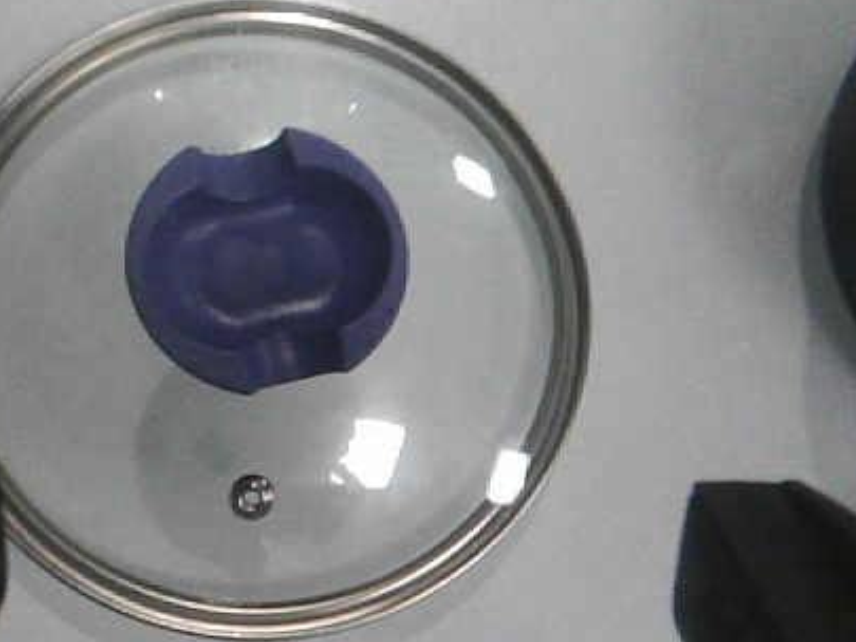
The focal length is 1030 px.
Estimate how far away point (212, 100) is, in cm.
29.1
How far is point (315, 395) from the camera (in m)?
0.28
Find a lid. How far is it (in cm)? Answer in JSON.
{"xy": [248, 248], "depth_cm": 23.3}
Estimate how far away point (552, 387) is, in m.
0.28
